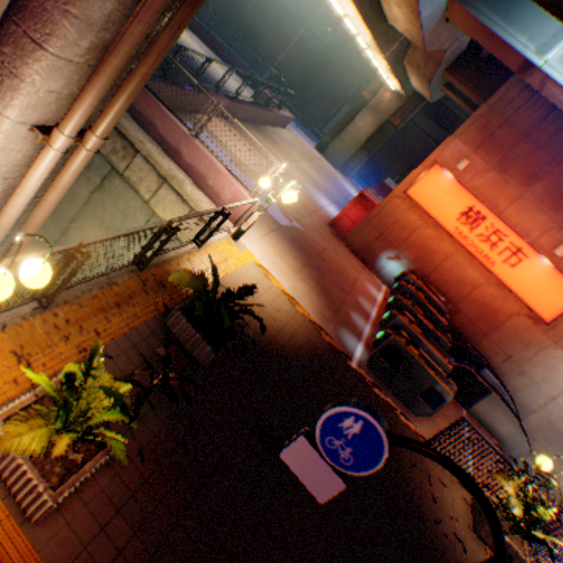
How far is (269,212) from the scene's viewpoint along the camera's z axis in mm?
17069

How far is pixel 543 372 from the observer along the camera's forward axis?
20.4 m

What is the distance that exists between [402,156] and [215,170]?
108ft

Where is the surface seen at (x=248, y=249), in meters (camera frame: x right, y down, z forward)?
(-0.95, -0.92, 13.43)

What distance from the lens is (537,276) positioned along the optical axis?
19.4 meters

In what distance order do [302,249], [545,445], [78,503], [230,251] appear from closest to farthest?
[78,503]
[230,251]
[302,249]
[545,445]

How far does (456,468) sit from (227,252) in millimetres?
8872

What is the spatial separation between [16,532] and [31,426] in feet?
3.31

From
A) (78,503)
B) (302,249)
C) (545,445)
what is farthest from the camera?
(545,445)

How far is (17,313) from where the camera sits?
6.47m

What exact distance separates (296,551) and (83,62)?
22.3 ft

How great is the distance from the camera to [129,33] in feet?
13.6

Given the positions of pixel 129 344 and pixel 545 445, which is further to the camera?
pixel 545 445

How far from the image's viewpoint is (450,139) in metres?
19.1

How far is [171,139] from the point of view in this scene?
13662mm

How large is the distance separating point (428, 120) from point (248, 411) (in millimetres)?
38671

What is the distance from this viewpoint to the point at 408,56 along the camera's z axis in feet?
66.3

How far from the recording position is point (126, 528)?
5720 millimetres

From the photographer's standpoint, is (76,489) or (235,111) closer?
(76,489)

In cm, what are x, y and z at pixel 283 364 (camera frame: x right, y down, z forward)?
(-3, 162, 1066)

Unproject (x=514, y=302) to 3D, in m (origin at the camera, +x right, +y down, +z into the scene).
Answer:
(8.32, 0.56, 19.99)

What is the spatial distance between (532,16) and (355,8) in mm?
3765

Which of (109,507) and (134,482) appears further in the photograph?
(134,482)
